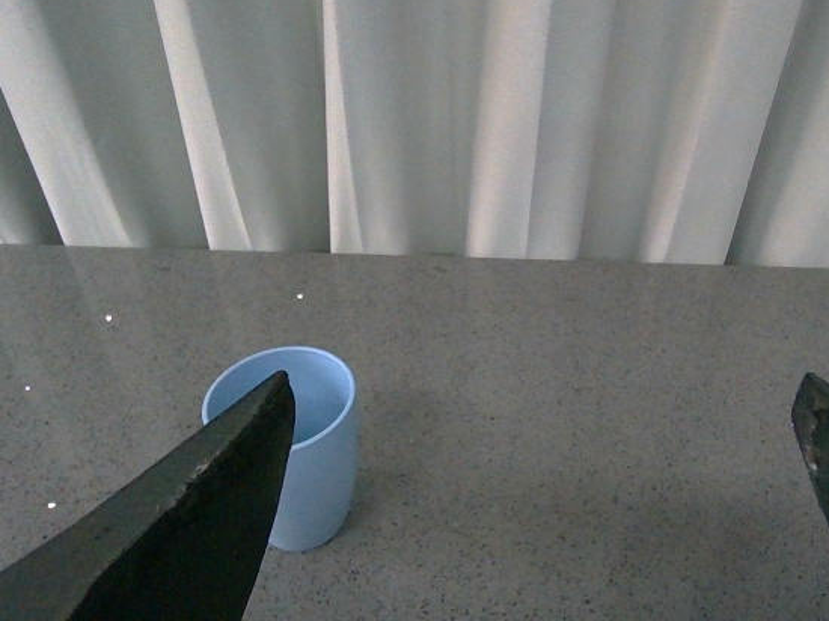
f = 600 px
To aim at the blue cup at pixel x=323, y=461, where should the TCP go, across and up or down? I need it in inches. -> left by 4in, down by 7in
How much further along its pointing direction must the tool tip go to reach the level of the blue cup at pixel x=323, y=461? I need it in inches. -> 6in
